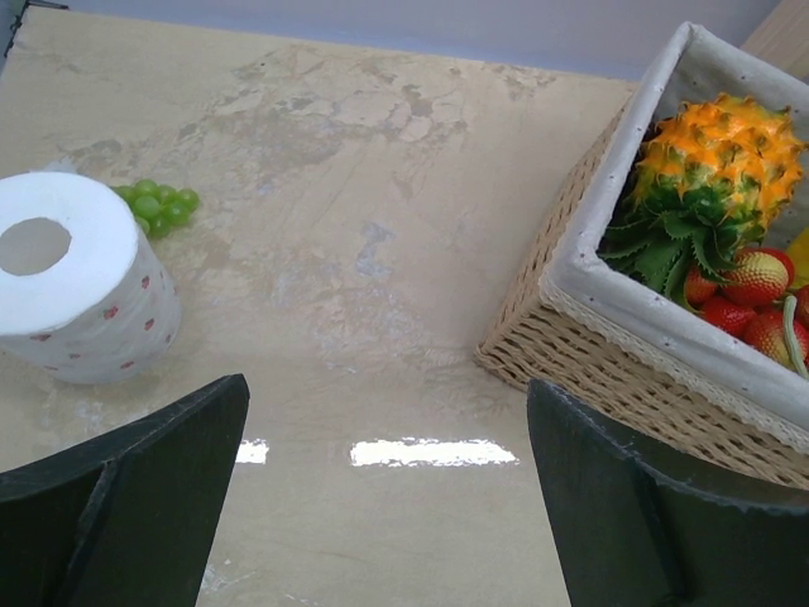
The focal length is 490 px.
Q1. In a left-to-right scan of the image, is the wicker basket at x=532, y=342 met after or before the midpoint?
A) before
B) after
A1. B

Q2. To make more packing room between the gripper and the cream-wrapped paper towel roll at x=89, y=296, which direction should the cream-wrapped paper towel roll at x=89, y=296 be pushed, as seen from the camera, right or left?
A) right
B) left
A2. B

